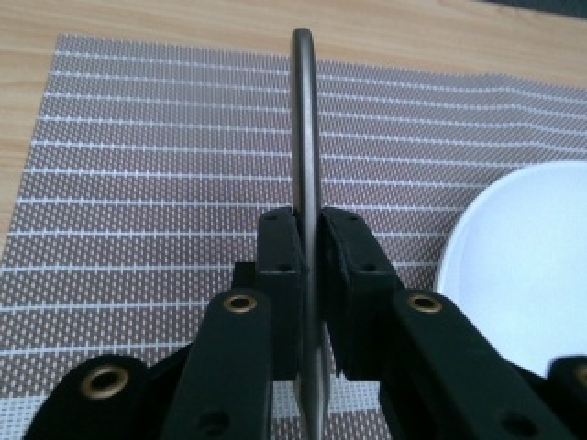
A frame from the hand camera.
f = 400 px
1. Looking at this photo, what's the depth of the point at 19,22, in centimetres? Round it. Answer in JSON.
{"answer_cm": 17}
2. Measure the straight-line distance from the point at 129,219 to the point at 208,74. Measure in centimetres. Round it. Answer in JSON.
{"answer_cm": 8}
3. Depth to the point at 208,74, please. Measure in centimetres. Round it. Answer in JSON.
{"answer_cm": 18}
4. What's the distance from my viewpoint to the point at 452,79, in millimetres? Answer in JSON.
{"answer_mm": 226}
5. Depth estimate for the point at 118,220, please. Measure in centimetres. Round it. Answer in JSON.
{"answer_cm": 14}
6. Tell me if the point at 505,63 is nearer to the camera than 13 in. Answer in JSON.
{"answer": true}
